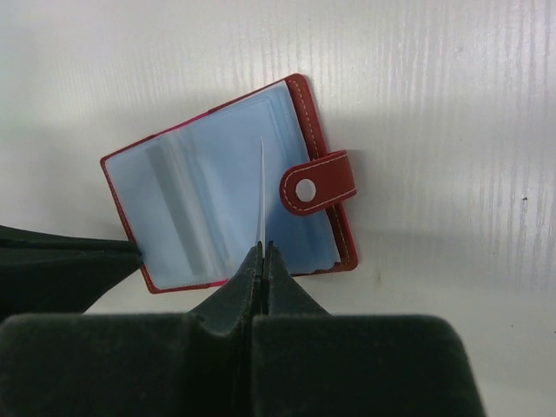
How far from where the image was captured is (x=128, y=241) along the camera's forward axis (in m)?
0.229

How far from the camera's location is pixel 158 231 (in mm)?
224

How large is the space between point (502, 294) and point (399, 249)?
49 mm

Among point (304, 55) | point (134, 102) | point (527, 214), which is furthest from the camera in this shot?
point (134, 102)

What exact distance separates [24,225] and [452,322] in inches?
13.43

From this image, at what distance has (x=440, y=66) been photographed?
141 millimetres

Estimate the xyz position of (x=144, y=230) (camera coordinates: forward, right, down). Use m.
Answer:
(0.229, -0.091, 0.014)

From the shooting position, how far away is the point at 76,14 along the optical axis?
0.214 meters

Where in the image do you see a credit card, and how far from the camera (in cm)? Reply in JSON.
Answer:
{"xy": [261, 208], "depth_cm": 18.3}

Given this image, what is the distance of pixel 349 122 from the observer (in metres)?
0.162

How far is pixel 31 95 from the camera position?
25.1 centimetres

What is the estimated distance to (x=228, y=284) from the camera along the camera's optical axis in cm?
10.1

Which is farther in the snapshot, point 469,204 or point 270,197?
point 270,197

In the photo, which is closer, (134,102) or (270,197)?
(270,197)

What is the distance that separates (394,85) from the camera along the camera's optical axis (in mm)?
150

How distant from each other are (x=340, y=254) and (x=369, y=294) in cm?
2.7

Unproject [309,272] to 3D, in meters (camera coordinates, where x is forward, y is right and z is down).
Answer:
(0.185, 0.016, 0.034)

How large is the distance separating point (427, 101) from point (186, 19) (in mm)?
133
